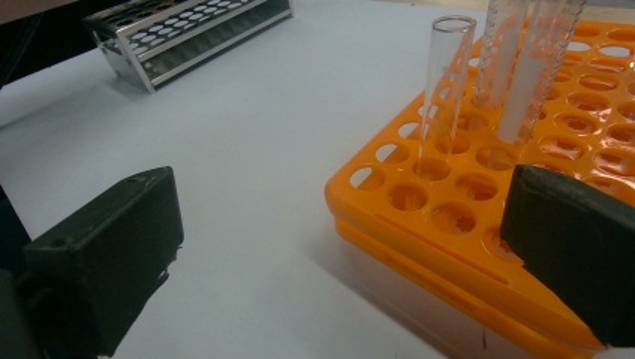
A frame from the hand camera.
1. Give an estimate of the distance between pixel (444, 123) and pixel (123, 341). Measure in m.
about 0.198 metres
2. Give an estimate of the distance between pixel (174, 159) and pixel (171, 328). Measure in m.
about 0.152 metres
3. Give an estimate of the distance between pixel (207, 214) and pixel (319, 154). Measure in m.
about 0.095 metres
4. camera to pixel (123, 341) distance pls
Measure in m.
about 0.173 metres
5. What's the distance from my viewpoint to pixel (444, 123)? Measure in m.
about 0.145 metres
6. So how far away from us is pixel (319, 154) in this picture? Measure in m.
about 0.257 metres
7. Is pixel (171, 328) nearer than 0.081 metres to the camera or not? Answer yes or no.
no
